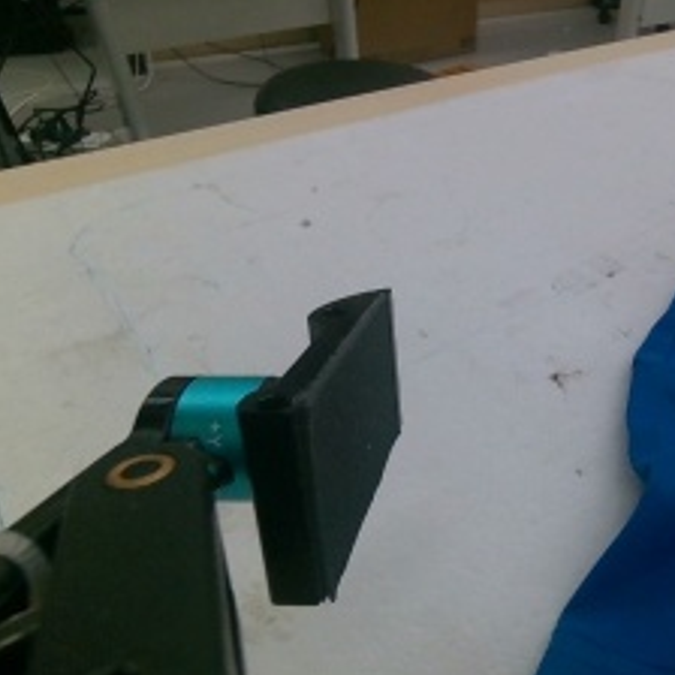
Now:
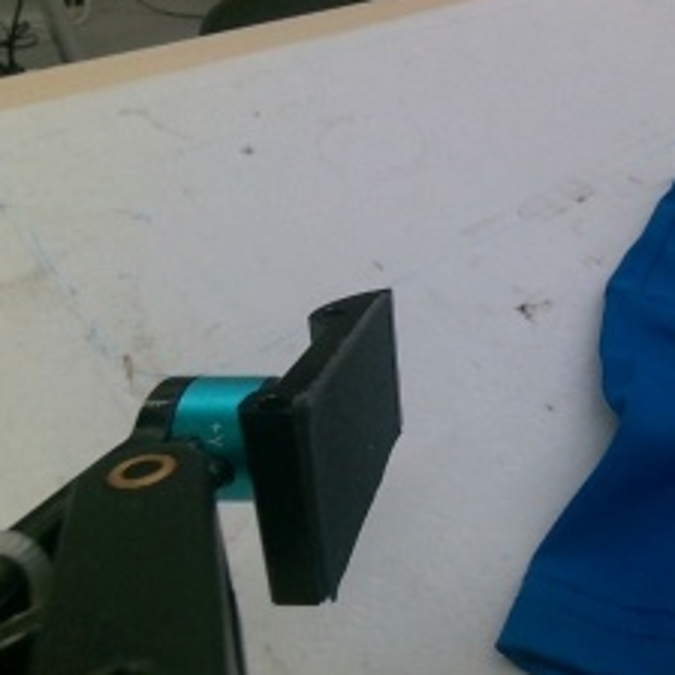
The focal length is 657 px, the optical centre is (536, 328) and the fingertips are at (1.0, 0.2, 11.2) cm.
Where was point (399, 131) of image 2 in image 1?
[443, 207]
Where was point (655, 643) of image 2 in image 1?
out of view
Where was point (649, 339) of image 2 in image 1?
[674, 409]
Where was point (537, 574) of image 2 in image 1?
[566, 629]
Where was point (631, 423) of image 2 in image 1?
[656, 488]
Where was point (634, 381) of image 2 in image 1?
[659, 448]
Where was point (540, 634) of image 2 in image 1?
out of view
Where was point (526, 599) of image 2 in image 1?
[555, 653]
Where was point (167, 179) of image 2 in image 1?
[233, 249]
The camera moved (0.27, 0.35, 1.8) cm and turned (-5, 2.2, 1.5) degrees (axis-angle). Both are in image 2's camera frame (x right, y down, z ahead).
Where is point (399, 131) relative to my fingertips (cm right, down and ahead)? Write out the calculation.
Match in image 1: (443, 207)
Lens distortion: small
Corrected for the turn = (443, 207) rotated by (5, -2.2, -1.5) degrees = (411, 149)
Disparity in y = 149 - 131 = 18 px
Pixels from centre = 149 - 328 = -179 px
Depth = (focal length × move down - pixels from centre × move ahead) / disparity = (657 × 0.35 - (-179) × 1.8) / 18 = (229.95 - (-322.2)) / 18 = 552.15 / 18 = 30.7 cm
Right of the camera = (x - centre x) × depth / focal length = (399 - 536) × 30.7 / 657 = -6.4 cm
Down from the camera = (y - centre y) × depth / focal length = (131 - 328) × 30.7 / 657 = -9.2 cm
Offset = (right, down, depth) - fingertips = (-6.4, -9.2, 30.7) - (1.0, 0.2, 11.2) = (-7.4, -9.4, 19.5) cm
Would the fingertips close on that exact spot? no
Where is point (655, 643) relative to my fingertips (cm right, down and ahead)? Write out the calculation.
Match in image 1: out of view, so can't triangulate
Depth by eye ≈ 15.7 cm
Right of the camera = (x - centre x) × depth / focal length = (655 - 536) × 15.7 / 657 = 2.8 cm
Down from the camera = (y - centre y) × depth / focal length = (643 - 328) × 15.7 / 657 = 7.5 cm
Offset = (right, down, depth) - fingertips = (2.8, 7.5, 15.7) - (1.0, 0.2, 11.2) = (1.8, 7.3, 4.5) cm
Would the fingertips close on that exact spot? no
